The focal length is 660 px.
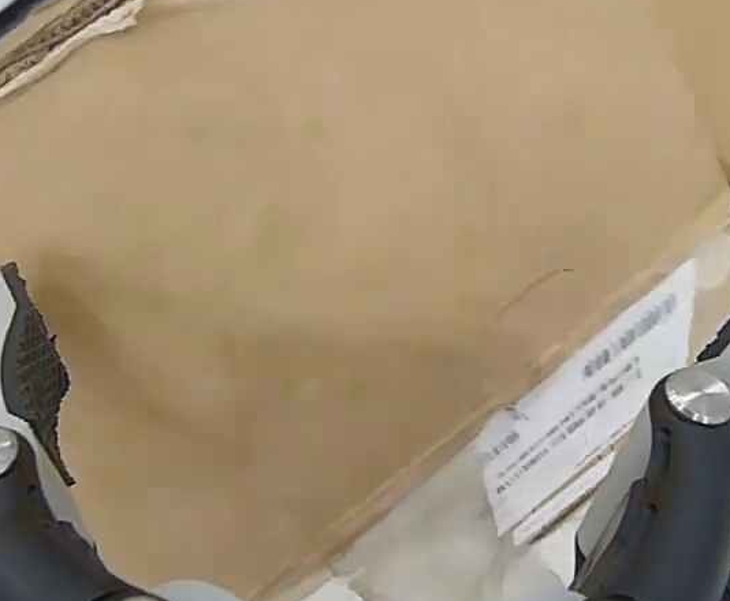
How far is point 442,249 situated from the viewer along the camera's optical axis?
161 mm

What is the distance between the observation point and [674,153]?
0.520ft

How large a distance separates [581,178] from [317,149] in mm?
65

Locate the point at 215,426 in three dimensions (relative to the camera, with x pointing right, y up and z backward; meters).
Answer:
(-0.040, -0.032, -0.172)

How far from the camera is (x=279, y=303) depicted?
6.45 inches

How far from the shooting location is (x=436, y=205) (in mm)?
158

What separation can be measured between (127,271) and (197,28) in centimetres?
6.0

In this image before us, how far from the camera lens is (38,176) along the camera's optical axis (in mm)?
154

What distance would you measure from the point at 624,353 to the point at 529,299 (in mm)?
43

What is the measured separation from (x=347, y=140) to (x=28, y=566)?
0.105m

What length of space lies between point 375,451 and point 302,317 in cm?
4.0

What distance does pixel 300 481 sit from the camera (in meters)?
0.177

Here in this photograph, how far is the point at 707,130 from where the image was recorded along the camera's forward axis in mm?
165

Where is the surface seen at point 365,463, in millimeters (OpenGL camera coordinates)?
(-2, -42, -177)

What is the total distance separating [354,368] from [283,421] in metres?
0.022

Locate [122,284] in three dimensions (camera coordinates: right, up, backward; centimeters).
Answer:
(-6.0, 0.3, -16.2)

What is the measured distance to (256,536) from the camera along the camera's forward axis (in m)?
0.181

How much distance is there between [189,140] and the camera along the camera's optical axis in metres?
0.153
